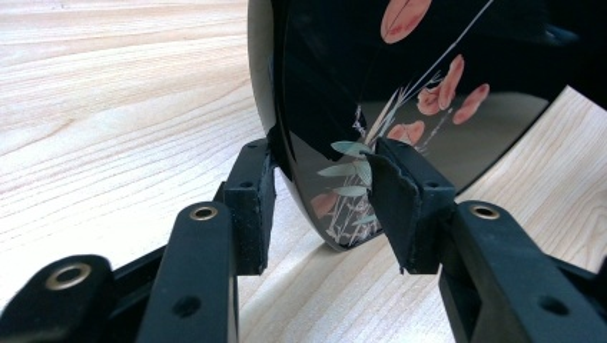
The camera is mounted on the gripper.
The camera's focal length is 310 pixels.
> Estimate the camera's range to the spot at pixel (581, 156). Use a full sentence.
Measured from the camera, the spot at pixel (581, 156) is 30 cm away.
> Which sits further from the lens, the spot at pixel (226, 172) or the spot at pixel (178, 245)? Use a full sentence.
Between the spot at pixel (178, 245) and the spot at pixel (226, 172), the more distant from the lens is the spot at pixel (226, 172).
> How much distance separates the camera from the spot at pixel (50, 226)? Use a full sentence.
The camera is separated from the spot at pixel (50, 226) by 13 cm.
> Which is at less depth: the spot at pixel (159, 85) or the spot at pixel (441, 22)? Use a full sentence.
In the depth comparison of the spot at pixel (159, 85) and the spot at pixel (441, 22), the closer one is the spot at pixel (441, 22).
